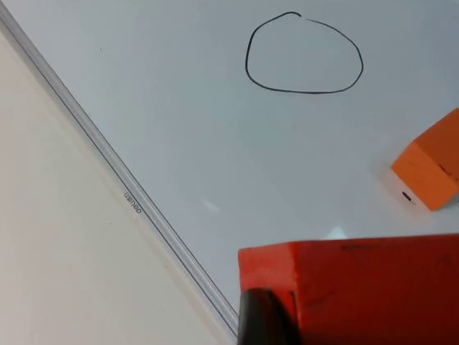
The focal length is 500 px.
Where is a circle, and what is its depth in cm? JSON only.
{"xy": [303, 53], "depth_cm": 47.4}
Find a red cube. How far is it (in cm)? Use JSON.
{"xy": [361, 295], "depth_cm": 10.7}
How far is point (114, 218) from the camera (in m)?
0.419
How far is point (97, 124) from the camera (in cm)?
45.2
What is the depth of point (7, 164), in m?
0.441
